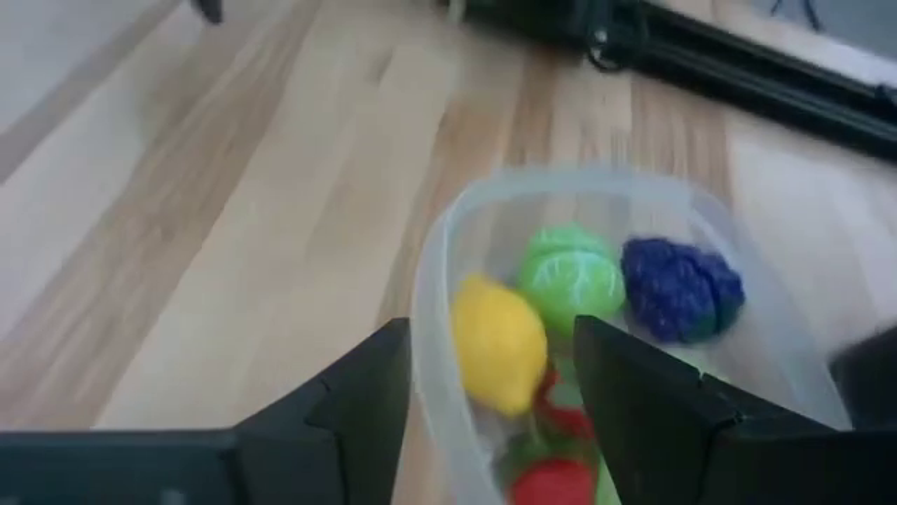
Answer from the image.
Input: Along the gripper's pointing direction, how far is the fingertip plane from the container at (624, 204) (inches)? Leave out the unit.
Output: 7.2
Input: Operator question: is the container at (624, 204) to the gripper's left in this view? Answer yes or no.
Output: No
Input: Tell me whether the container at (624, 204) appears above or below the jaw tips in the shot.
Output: Above
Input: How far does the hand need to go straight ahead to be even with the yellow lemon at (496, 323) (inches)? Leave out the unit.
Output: 2.4
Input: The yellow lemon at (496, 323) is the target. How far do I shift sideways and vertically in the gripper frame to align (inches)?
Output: right: 0.3, down: 1.2
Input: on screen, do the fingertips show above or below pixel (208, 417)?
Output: Above
